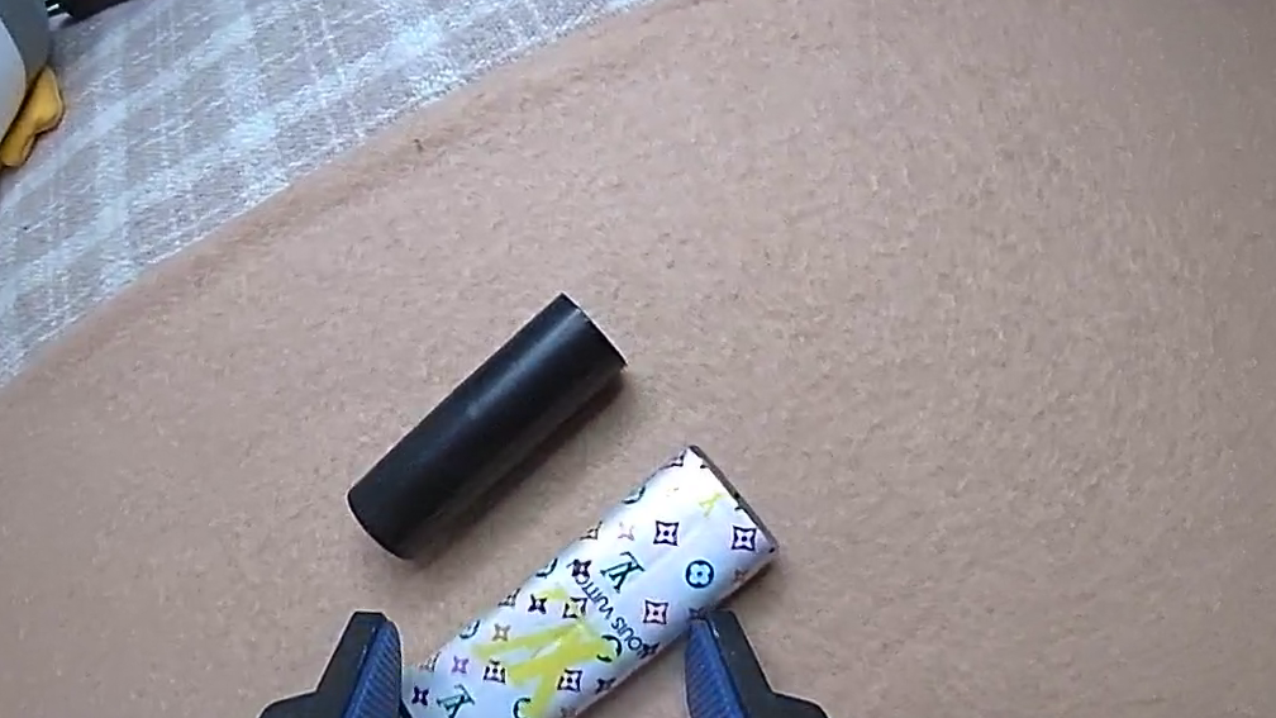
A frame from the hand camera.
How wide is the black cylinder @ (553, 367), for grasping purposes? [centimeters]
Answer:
Just about 1.6 centimeters.
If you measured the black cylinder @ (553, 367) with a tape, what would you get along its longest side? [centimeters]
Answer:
5.1 centimeters.
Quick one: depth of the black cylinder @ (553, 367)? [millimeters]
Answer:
Estimated at 127 millimeters.
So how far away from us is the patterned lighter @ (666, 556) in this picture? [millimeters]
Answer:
Close to 119 millimeters.
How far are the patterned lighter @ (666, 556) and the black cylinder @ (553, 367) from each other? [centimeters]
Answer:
Somewhere around 3.5 centimeters.
